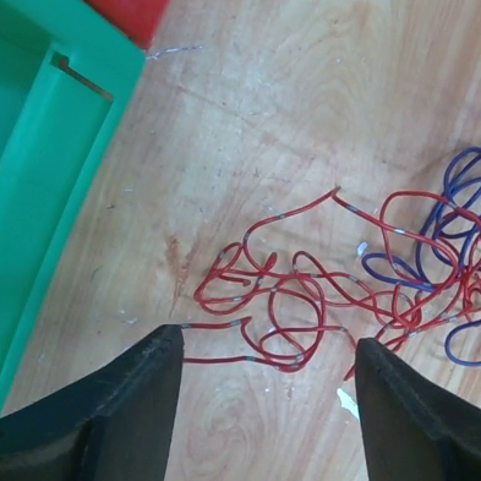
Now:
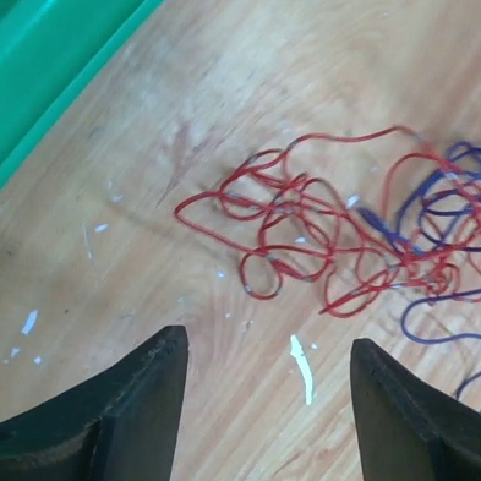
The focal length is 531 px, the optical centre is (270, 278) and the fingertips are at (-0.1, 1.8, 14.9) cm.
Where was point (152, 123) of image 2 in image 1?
[142, 247]
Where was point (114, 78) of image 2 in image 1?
[98, 221]
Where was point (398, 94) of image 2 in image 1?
[379, 130]
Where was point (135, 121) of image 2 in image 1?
[126, 252]
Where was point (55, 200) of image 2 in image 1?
[80, 338]
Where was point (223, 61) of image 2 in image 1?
[189, 171]
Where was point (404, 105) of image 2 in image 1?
[390, 137]
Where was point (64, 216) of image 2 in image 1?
[91, 349]
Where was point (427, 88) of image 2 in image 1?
[411, 110]
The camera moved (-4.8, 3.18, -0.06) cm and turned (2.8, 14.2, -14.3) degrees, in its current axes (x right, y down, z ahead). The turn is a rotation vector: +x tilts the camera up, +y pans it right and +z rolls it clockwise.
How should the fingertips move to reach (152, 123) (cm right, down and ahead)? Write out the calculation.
In image 1: (142, 247)
Lens distortion: small
Without the rotation = (142, 247) rotated by (-2.8, -14.2, 14.3) degrees = (3, 220)
Shift in x = 3 − 152 = -149 px
Pixels from centre = 3 − 270 = -267 px
Depth = (focal length × move right − pixels from centre × move ahead) ÷ shift = (531 × (-4.8) − (-267) × (-0.06)) ÷ (-149) = (-2548.8 − 16.02) ÷ (-149) = -2564.82 ÷ (-149) = 17.2 cm
Right of the camera = (x − centre x) × depth ÷ focal length = (152 − 270) × 17.2 ÷ 531 = -3.8 cm
Down from the camera = (y − centre y) × depth ÷ focal length = (123 − 278) × 17.2 ÷ 531 = -5.0 cm
Offset = (right, down, depth) − fingertips = (-3.8, -5.0, 17.2) − (-0.1, 1.8, 14.9) = (-3.7, -6.8, 2.3) cm
Between the fingers? no
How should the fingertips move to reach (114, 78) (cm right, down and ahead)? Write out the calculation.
In image 1: (98, 221)
Lens distortion: small
Without the rotation = (98, 221) rotated by (-2.8, -14.2, 14.3) degrees = (-41, 179)
Shift in x = -41 − 114 = -155 px
Pixels from centre = -41 − 270 = -311 px
Depth = (focal length × move right − pixels from centre × move ahead) ÷ shift = (531 × (-4.8) − (-311) × (-0.06)) ÷ (-155) = (-2548.8 − 18.66) ÷ (-155) = -2567.46 ÷ (-155) = 16.6 cm
Right of the camera = (x − centre x) × depth ÷ focal length = (114 − 270) × 16.6 ÷ 531 = -4.9 cm
Down from the camera = (y − centre y) × depth ÷ focal length = (78 − 278) × 16.6 ÷ 531 = -6.3 cm
Offset = (right, down, depth) − fingertips = (-4.9, -6.3, 16.6) − (-0.1, 1.8, 14.9) = (-4.8, -8.1, 1.7) cm
Between the fingers? no
